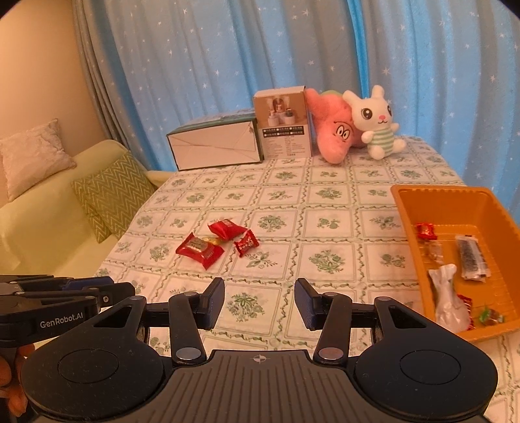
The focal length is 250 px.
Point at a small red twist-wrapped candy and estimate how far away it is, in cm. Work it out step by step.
Location: (248, 243)
Edge pixels: (236, 248), (254, 236)
Span in pixels = √((254 - 236)² + (248 - 236)²) = 22 px
True span ≈ 3.6 cm
Depth = focal length · true span / span in pixels = 250 · 3.6 / 22 = 40.9 cm
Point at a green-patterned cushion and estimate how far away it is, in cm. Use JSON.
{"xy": [118, 190], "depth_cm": 114.3}
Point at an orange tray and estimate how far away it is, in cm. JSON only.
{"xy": [457, 210], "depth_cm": 32.2}
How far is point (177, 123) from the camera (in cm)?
116.6
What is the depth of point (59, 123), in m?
1.056
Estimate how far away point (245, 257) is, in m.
0.388
